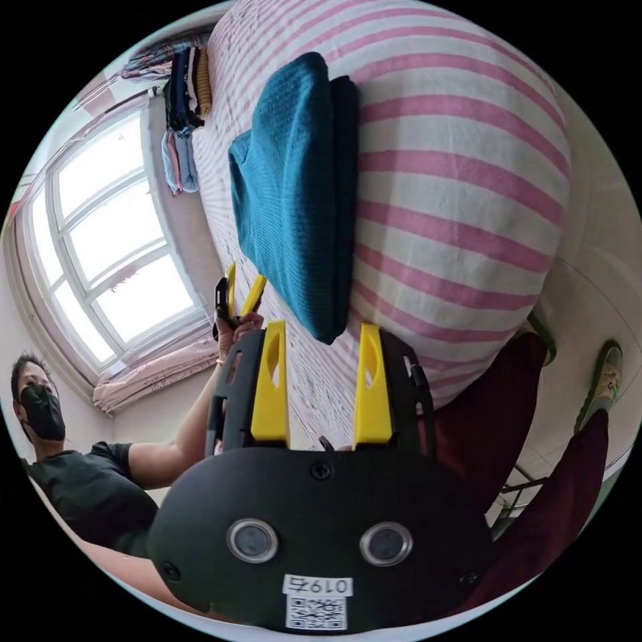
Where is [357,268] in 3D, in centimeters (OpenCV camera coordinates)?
(3.7, -6.4, 20.3)

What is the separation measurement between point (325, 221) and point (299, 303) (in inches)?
4.59

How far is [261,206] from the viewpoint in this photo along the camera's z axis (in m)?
0.28

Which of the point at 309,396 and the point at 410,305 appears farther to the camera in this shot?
the point at 309,396

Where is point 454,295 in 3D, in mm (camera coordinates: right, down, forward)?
(106, -25, 130)

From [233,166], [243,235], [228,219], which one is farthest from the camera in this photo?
[228,219]

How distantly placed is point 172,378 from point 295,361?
293.3 cm

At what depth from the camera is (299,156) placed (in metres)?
0.13

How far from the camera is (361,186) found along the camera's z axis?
0.471 feet

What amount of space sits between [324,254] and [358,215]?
0.06m

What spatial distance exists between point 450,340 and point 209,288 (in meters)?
2.87

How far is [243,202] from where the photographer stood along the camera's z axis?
1.281ft

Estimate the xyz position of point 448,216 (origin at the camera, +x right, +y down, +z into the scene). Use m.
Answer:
(0.087, -0.077, 0.102)

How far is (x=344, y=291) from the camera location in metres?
0.23

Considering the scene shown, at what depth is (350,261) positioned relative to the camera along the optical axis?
20.5cm

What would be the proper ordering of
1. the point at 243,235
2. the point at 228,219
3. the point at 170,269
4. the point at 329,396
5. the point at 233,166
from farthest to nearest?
1. the point at 170,269
2. the point at 228,219
3. the point at 329,396
4. the point at 243,235
5. the point at 233,166

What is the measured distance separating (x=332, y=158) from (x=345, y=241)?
0.282ft

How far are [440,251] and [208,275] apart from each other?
2794 mm

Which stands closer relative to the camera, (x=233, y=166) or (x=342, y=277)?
(x=342, y=277)

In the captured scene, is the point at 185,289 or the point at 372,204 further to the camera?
the point at 185,289

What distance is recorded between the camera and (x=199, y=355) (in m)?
2.49

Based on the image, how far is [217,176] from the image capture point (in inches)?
24.96

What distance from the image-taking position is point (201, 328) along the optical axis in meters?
2.62
